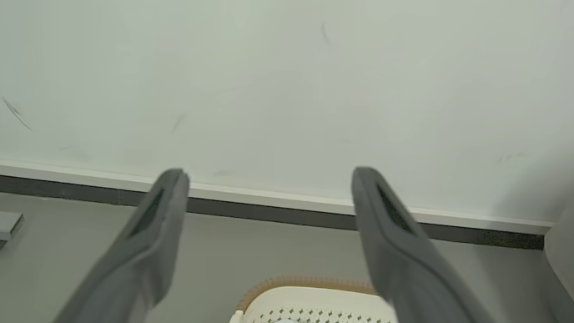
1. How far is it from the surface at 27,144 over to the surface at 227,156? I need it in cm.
35.0 cm
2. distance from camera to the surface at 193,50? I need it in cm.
59.1 cm
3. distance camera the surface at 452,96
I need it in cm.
65.3 cm
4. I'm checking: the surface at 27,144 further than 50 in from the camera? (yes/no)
no
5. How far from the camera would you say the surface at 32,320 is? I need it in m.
0.550 m
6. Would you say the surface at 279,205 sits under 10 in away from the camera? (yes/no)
no
